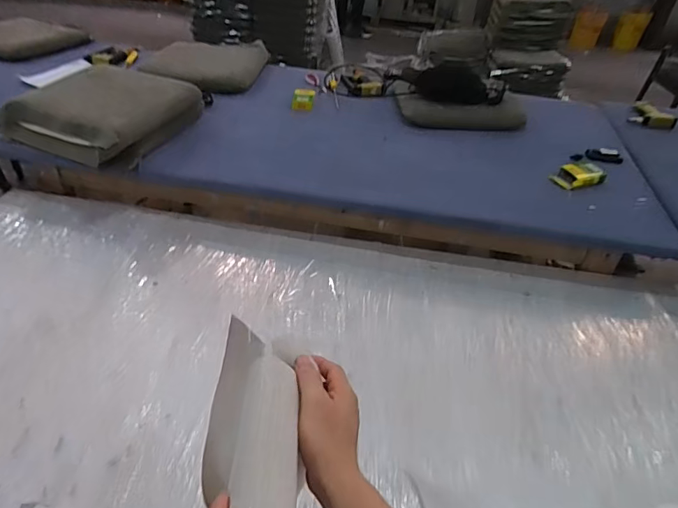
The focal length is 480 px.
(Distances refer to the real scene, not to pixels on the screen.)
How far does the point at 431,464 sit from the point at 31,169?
1.436m

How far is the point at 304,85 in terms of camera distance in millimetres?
1884

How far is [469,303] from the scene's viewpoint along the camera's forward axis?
1214 mm

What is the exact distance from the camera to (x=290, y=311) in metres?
1.156

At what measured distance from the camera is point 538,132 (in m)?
1.663

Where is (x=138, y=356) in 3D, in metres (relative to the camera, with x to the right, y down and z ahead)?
(-0.434, 0.222, 1.033)

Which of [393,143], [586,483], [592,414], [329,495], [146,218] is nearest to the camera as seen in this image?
[329,495]

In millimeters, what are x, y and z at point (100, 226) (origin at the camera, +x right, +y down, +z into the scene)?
(-679, -79, 1354)

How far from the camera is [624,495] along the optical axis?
2.832ft

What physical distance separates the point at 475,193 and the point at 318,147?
576 millimetres

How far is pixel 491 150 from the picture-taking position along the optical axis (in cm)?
162.6

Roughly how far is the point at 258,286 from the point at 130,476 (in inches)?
20.32

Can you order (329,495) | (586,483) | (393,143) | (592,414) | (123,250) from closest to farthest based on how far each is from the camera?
(329,495) → (586,483) → (592,414) → (123,250) → (393,143)

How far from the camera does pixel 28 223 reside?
134.1 cm

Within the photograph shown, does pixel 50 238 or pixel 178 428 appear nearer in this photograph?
pixel 178 428

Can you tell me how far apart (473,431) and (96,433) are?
0.715 m

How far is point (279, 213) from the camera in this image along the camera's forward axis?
1.435 m

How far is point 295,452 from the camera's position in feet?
1.509

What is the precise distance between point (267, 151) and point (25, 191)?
0.792 meters

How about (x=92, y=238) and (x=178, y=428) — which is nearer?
(x=178, y=428)

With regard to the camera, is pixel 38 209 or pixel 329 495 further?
pixel 38 209

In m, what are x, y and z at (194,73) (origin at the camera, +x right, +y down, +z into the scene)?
(-0.563, -0.702, 1.866)

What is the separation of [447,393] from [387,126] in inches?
40.49
